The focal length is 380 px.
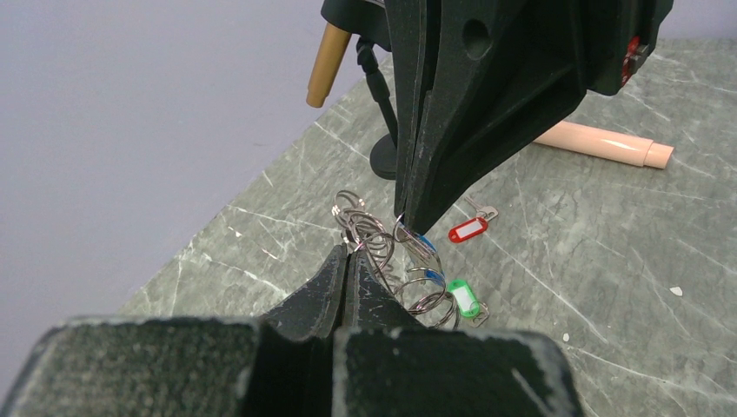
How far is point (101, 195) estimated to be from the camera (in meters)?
0.546

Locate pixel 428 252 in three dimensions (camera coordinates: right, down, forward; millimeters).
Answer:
(27, 18, 167)

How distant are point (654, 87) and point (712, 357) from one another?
1.227ft

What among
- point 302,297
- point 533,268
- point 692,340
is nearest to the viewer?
point 302,297

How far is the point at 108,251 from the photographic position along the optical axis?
574 mm

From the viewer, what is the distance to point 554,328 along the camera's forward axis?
0.352 metres

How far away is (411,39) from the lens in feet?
0.359

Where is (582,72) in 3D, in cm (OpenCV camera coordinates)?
(7.0, -4.5, 12.1)

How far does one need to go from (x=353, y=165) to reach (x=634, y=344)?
0.443 metres

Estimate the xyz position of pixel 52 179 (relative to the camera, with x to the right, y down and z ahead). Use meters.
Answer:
(-0.424, -0.042, 0.499)

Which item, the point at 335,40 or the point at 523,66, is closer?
the point at 523,66

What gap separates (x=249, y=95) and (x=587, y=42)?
63.4cm

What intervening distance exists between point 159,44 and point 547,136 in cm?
55.8

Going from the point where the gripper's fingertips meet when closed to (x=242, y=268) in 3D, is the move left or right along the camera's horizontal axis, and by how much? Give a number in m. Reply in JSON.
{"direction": "left", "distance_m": 0.182}

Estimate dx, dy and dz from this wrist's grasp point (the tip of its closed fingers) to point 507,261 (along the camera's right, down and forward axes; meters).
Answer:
(0.162, 0.038, 0.267)

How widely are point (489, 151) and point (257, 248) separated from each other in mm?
494

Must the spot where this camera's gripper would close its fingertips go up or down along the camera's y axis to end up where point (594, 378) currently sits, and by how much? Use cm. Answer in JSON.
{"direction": "down", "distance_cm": 12.5}

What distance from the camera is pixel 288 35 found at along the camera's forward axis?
26.72 inches

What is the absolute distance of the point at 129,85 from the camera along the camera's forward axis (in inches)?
20.82

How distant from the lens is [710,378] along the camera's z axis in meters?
0.290

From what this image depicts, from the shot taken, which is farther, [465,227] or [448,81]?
[465,227]

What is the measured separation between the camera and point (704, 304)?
1.057 feet

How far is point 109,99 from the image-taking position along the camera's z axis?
0.517 m

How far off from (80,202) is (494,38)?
0.623m

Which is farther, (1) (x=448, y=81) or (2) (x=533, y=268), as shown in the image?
(2) (x=533, y=268)

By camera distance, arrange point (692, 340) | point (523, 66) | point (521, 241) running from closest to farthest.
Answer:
point (523, 66), point (692, 340), point (521, 241)

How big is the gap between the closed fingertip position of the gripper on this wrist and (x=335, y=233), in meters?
0.394
